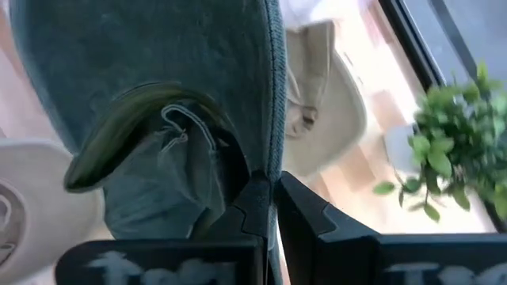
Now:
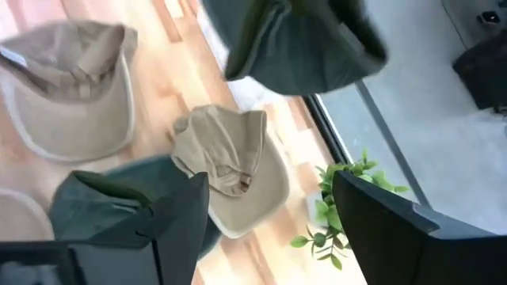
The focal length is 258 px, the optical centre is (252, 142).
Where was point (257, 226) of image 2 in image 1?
[324, 170]
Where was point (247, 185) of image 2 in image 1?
[312, 121]
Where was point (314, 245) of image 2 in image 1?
[404, 192]
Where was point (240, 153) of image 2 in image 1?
[300, 80]
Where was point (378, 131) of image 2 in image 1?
[452, 52]
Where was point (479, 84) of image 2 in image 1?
out of view
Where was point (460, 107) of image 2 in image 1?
out of view
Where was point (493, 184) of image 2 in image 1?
out of view
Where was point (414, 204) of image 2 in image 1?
on the gripper
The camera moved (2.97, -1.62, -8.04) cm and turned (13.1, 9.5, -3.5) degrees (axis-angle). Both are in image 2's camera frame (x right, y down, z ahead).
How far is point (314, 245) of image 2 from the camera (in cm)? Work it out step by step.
Match in image 1: (404, 192)
Lens distortion: small
With the camera's turn undone = (404, 192) rotated by (-13.1, -9.5, 3.5) degrees = (355, 259)
Shift in x = 355 - 314 = 41 px
Pixels from centre = 355 - 252 = 103 px
Depth = (focal length · move right - pixels from centre · move ahead) / shift = (258 · 2.97 - 103 · (-8.04)) / 41 = (766.26 - (-828.12)) / 41 = 1594.38 / 41 = 38.9 cm
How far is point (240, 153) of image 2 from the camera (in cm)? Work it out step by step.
Match in image 1: (300, 80)
Lens distortion: small
With the camera's turn undone = (300, 80) rotated by (-13.1, -9.5, 3.5) degrees = (258, 142)
Shift in x = 258 - 240 = 18 px
Pixels from centre = 258 - 252 = 6 px
Depth = (focal length · move right - pixels from centre · move ahead) / shift = (258 · 2.97 - 6 · (-8.04)) / 18 = (766.26 - (-48.24)) / 18 = 814.5 / 18 = 45.2 cm
